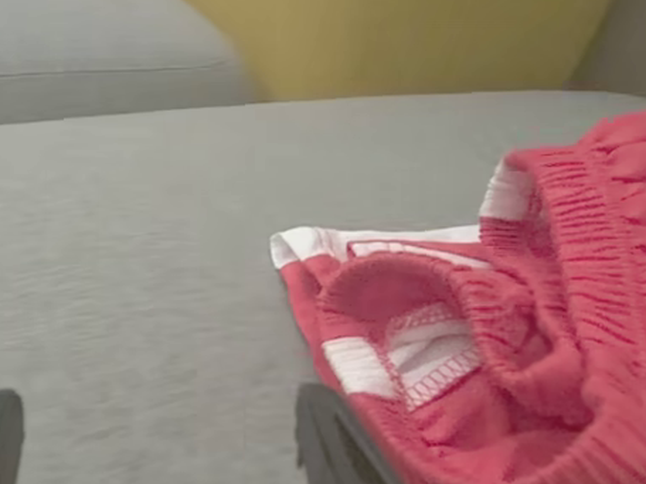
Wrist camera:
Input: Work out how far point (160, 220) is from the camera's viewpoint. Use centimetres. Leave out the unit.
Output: 26.1
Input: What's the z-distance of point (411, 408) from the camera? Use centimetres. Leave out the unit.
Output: 18.8
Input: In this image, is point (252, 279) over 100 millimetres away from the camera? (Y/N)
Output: Y
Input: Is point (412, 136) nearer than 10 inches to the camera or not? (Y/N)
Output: N
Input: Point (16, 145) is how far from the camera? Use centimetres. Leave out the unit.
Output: 30.1
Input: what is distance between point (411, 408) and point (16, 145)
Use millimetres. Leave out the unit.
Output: 215
